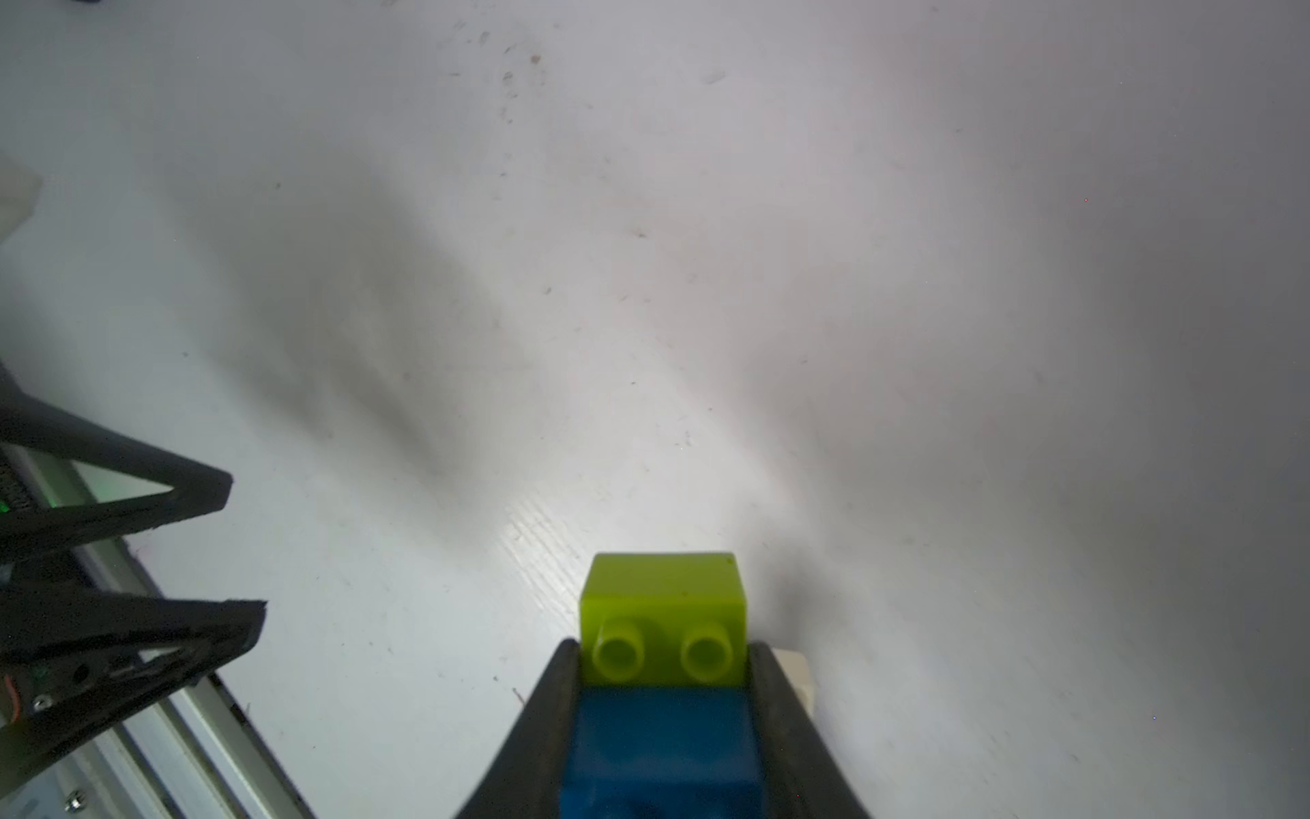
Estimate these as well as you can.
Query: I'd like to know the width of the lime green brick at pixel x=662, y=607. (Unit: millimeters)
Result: The true width of the lime green brick at pixel x=662, y=607 is 31mm.
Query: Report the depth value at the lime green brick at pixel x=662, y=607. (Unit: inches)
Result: The lime green brick at pixel x=662, y=607 sits 3.4in from the camera.
